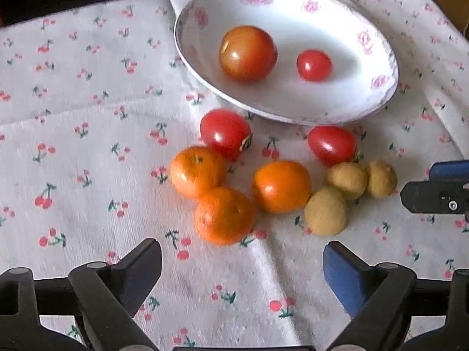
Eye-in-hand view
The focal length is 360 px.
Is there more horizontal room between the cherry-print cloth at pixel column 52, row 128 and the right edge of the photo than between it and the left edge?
Yes
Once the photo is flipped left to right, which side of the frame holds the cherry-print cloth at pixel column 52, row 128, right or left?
Right
